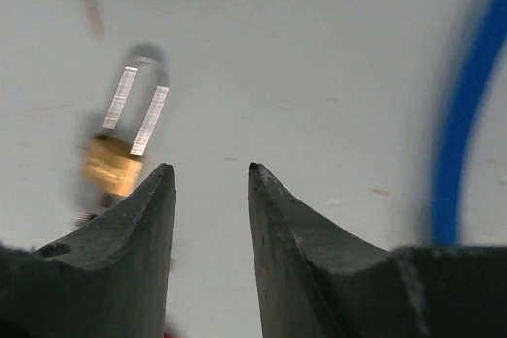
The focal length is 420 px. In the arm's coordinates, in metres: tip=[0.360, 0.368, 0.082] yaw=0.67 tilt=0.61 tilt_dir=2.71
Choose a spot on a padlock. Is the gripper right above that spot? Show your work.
Padlock: at (114, 159)
Where the gripper would land: (251, 118)
Gap right in the picture ≈ -0.071 m
Gap up in the picture ≈ -0.027 m
Picture right, in the arm's axes = (cos(yaw), sin(yaw)) = (cos(0.67), sin(0.67)) = (0.784, 0.621)
Picture up, in the arm's axes = (-sin(yaw), cos(yaw)) = (-0.621, 0.784)
Move = gap right * picture right + gap up * picture up = -0.071 * (0.784, 0.621) + (-0.027) * (-0.621, 0.784) = (-0.039, -0.065) m
Goal = tip + move = (0.360, 0.368) + (-0.039, -0.065) = (0.321, 0.303) m
Distance to move = sqrt((-0.039)^2 + (-0.065)^2) = 0.076 m
Lined up (within 0.02 m)? 0.076 >= 0.02, so no
